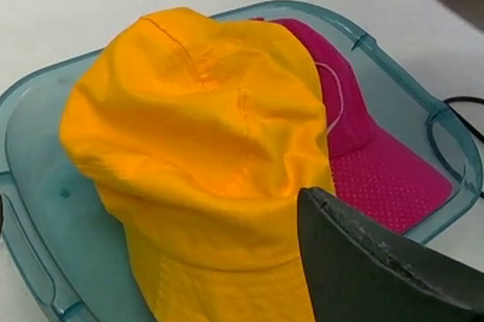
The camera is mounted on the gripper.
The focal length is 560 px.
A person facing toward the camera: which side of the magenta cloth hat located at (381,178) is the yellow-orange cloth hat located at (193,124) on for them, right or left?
right
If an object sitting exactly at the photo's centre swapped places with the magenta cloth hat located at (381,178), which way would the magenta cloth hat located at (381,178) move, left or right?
left
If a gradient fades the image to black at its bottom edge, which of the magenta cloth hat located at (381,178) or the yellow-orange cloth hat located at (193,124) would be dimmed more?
the magenta cloth hat
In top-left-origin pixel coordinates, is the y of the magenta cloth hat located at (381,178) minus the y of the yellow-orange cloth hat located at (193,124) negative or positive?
positive
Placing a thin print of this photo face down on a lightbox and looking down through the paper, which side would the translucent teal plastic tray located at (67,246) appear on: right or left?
right
